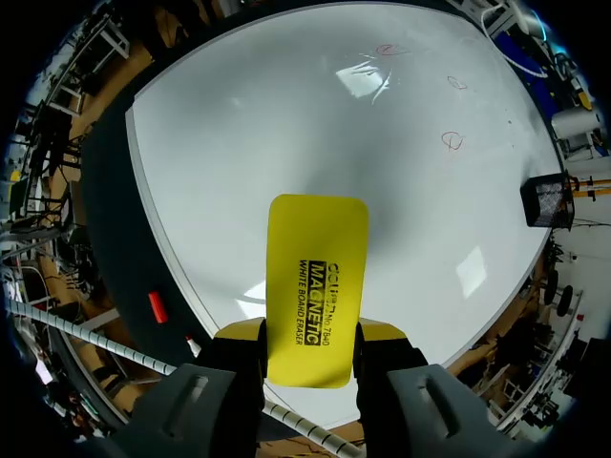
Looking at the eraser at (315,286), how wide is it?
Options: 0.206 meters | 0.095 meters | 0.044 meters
0.044 meters
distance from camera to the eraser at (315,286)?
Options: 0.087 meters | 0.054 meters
0.087 meters
